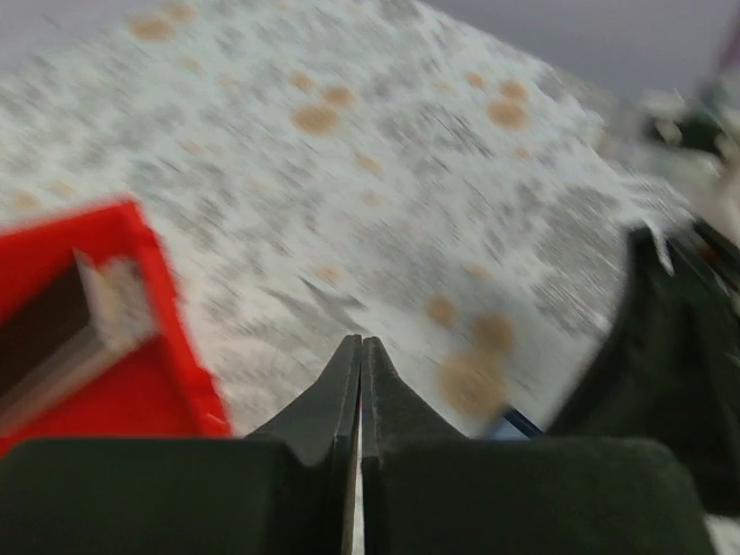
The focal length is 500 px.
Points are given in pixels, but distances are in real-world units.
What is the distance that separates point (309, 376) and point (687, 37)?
487mm

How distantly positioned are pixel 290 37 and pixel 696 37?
0.395m

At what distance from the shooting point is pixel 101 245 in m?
0.264

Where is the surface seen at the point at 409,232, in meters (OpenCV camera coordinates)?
(0.030, -0.033, 0.375)

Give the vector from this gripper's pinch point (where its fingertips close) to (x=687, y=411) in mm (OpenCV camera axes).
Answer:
(129, 33, 47)

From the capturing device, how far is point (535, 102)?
0.491m

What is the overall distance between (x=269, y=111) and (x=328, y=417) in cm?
39.6

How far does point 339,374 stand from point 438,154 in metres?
0.351

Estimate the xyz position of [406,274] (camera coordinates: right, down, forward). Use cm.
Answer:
(2.6, -0.2, 35.3)

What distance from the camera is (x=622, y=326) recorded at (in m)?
0.223

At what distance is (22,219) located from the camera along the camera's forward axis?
13.38 inches

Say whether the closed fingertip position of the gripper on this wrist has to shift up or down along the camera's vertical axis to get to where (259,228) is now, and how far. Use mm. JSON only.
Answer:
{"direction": "up", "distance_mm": 56}

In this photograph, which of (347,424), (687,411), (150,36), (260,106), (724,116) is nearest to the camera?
(347,424)

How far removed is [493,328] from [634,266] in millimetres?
132

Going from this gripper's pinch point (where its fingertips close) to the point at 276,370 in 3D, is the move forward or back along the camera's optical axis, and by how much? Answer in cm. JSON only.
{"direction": "forward", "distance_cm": 15.2}

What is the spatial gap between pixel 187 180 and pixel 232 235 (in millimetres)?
64

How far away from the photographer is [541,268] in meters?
0.372

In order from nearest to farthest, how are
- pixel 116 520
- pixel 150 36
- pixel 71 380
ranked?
pixel 116 520 < pixel 71 380 < pixel 150 36

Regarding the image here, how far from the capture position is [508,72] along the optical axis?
1.688 ft

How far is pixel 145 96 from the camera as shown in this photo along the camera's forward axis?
0.425 metres

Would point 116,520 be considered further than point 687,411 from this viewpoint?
No

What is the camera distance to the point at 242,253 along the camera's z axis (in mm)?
346

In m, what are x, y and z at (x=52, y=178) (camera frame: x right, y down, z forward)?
(-0.233, -0.073, 0.363)

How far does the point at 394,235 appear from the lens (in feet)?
1.221

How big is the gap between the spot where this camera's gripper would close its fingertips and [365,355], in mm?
25

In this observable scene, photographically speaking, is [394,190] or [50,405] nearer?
[50,405]

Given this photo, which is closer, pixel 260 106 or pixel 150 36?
pixel 260 106
